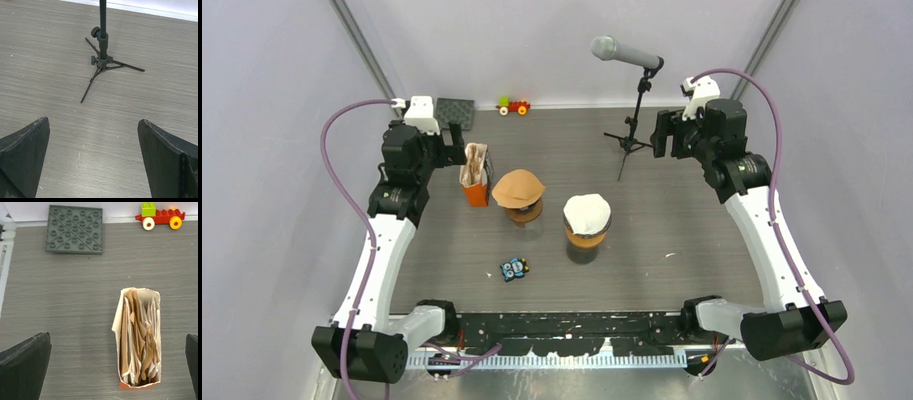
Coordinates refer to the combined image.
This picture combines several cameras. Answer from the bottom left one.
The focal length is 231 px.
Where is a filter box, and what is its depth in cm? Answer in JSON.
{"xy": [138, 342], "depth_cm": 29.9}
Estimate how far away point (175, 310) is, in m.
0.47
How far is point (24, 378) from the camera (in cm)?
11.1
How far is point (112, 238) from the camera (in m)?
0.55
